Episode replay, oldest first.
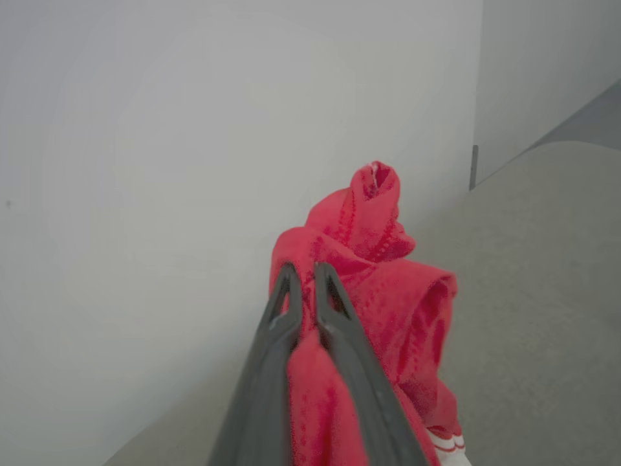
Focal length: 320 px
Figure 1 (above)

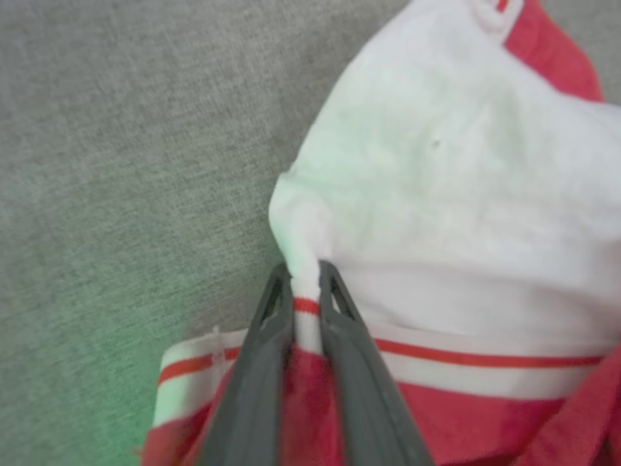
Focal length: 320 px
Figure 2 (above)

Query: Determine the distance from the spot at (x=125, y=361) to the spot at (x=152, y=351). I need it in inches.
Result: 0.3 in
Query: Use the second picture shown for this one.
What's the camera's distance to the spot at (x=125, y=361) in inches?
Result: 3.5 in
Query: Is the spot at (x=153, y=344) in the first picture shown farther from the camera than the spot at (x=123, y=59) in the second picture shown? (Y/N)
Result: Y
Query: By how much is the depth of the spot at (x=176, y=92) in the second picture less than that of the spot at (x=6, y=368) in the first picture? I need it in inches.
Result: 12.5 in
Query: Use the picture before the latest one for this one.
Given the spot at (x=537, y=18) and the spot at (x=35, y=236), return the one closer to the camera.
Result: The spot at (x=35, y=236)
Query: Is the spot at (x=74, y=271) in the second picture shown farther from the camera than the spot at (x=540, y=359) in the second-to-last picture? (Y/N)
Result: N
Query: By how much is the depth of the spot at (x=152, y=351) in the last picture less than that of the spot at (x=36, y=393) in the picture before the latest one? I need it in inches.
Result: 14.2 in
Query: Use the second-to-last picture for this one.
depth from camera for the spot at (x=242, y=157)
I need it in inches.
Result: 18.5 in
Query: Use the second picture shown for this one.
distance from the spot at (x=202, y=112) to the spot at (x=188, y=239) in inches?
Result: 1.5 in
